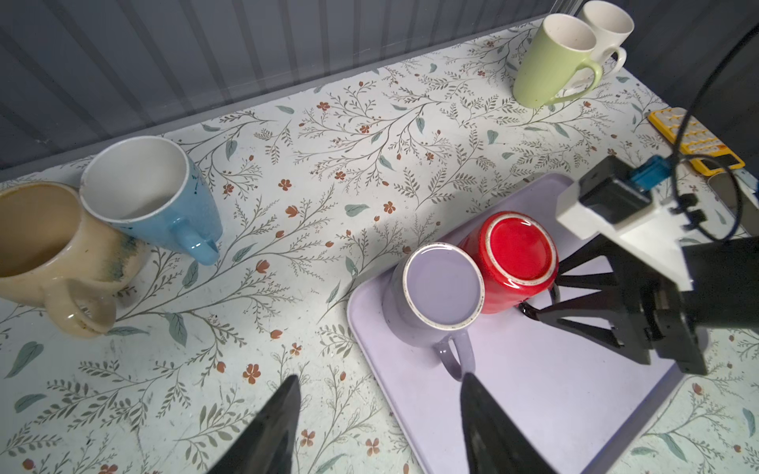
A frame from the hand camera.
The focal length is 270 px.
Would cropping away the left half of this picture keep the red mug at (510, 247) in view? yes
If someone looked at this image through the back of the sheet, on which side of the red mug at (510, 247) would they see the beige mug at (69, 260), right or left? right
